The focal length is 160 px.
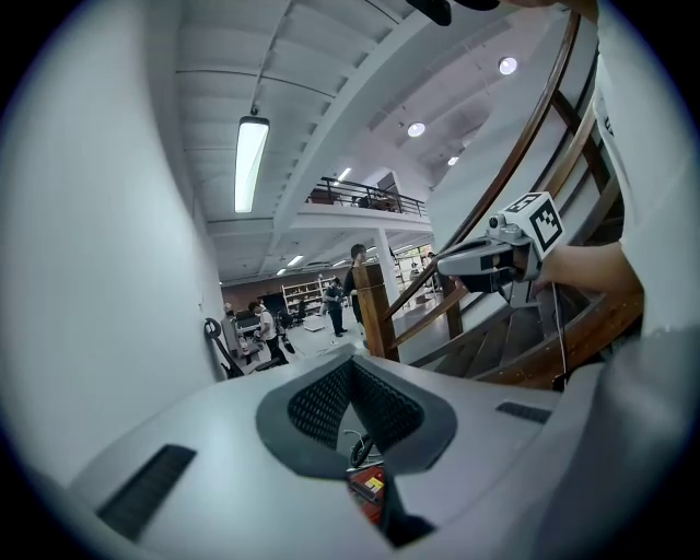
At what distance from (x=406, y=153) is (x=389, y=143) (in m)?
0.931

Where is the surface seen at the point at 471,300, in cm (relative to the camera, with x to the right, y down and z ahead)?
(155.5, 30.5, 182.6)

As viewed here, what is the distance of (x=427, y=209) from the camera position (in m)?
2.110

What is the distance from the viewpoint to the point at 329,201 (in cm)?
357.0

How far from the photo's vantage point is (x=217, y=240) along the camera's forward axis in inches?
112.59

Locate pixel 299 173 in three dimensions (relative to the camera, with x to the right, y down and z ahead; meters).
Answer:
(-0.545, -1.098, 1.546)

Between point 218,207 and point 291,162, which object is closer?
point 291,162

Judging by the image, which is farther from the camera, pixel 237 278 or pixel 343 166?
pixel 237 278

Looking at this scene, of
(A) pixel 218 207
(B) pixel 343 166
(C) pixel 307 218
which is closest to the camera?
(A) pixel 218 207

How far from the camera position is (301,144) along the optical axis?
1.319 m

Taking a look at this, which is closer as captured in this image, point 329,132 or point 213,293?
point 329,132

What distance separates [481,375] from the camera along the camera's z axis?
0.700 meters

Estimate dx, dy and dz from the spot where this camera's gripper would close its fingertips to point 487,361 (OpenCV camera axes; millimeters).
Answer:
(875, 497, 704)

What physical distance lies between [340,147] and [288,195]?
980mm

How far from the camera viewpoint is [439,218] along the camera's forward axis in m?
1.983

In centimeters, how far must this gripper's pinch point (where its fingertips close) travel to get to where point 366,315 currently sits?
106.8

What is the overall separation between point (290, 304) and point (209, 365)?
4.929 metres

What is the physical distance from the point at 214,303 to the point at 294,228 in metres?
1.790

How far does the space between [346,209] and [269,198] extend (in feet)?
5.838

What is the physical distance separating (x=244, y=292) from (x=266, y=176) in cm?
521.7

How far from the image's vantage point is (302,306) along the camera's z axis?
5.915 meters

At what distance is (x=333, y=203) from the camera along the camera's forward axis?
3.702 metres

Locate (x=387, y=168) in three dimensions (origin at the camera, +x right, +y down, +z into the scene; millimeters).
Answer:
(1288, -3727, 5050)

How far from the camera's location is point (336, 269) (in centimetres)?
619.9

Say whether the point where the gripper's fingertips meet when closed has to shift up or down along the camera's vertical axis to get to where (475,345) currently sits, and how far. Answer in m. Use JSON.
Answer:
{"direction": "down", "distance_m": 0.604}

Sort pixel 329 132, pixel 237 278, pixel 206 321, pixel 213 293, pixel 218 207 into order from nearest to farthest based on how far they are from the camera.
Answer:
pixel 329 132 < pixel 206 321 < pixel 218 207 < pixel 213 293 < pixel 237 278

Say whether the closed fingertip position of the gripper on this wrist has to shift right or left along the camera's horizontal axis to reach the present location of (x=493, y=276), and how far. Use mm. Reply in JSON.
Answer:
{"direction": "right", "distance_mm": 203}
